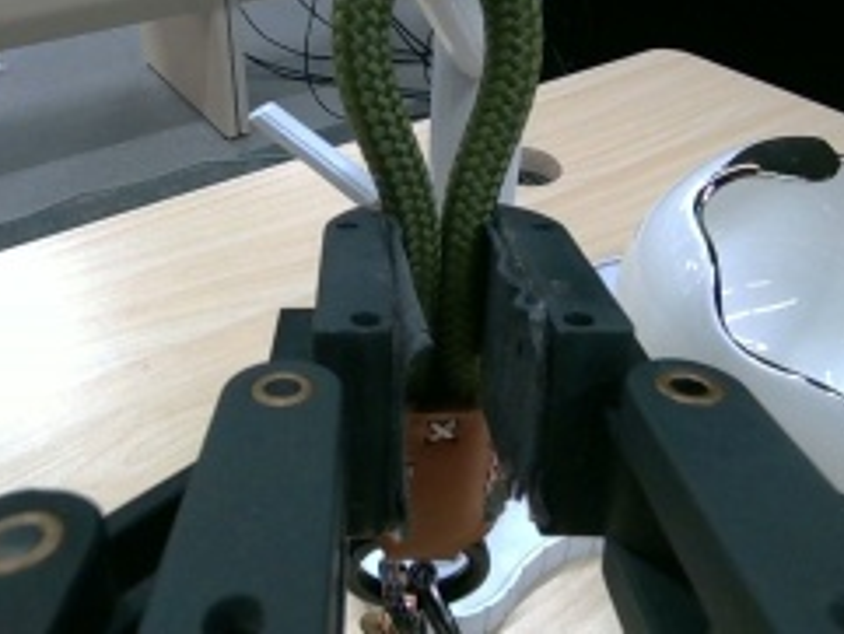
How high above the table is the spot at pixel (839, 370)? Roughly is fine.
about 0.03m
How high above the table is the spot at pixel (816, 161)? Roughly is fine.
about 0.12m
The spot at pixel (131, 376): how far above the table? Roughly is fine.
about 0.00m
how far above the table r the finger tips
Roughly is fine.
about 0.18m
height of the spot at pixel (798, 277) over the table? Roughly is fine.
about 0.06m
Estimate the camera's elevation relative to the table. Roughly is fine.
about 0.25m
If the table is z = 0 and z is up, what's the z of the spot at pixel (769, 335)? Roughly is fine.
about 0.04m
